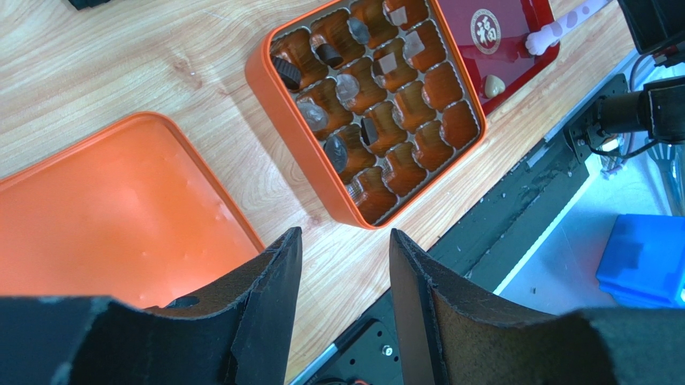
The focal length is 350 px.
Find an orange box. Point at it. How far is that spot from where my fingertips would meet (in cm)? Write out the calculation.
Where the fingertips would meet: at (345, 240), depth ≈ 14.9 cm
Orange box: at (415, 100), depth ≈ 35.1 cm
Forward = object depth - fingertip depth = 35.1 - 14.9 = 20.2 cm
Right of the fingertips ≈ 6.9 cm
Down from the fingertips ≈ -11.5 cm
Distance = √(forward² + right² + down²) = √(20.2² + 6.9² + (-11.5)²) = 24.2 cm
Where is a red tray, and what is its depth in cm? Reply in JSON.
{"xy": [500, 58], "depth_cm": 45.5}
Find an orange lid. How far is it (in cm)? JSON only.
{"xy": [124, 226], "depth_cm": 26.0}
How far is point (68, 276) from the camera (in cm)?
24.5
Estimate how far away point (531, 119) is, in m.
0.495
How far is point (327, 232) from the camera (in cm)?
34.6
